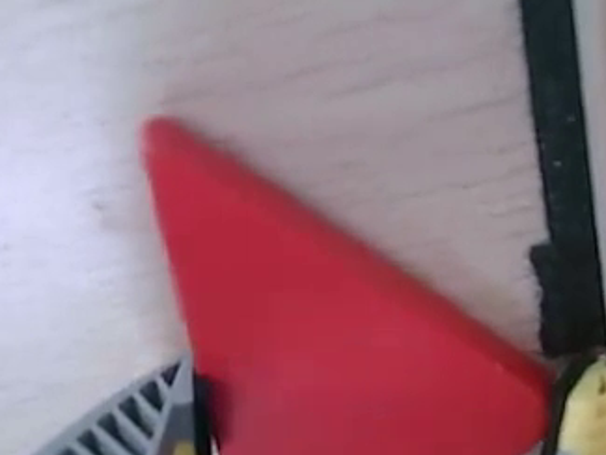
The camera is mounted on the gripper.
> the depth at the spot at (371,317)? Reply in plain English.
The distance from the camera to the spot at (371,317) comes out to 108 mm.
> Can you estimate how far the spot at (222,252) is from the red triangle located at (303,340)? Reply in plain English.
The 3D distance between the red triangle located at (303,340) and the spot at (222,252) comes to 17 mm.
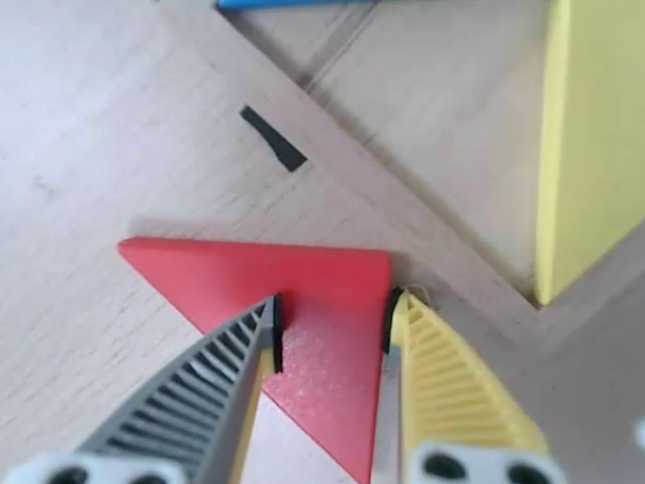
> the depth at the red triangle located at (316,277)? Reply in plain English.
The distance from the camera to the red triangle located at (316,277) comes out to 124 mm.
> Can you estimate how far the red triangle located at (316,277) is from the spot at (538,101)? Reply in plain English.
The 3D distance between the spot at (538,101) and the red triangle located at (316,277) comes to 66 mm.
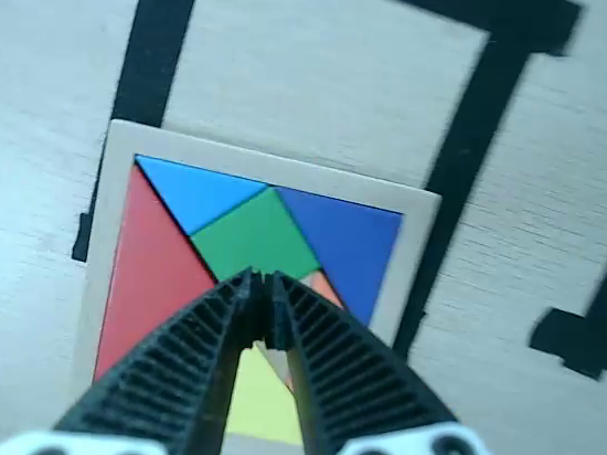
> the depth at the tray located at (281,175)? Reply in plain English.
The distance from the camera to the tray located at (281,175) comes out to 185 mm.
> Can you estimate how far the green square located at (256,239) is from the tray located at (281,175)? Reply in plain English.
The 3D distance between the tray located at (281,175) and the green square located at (256,239) comes to 26 mm.
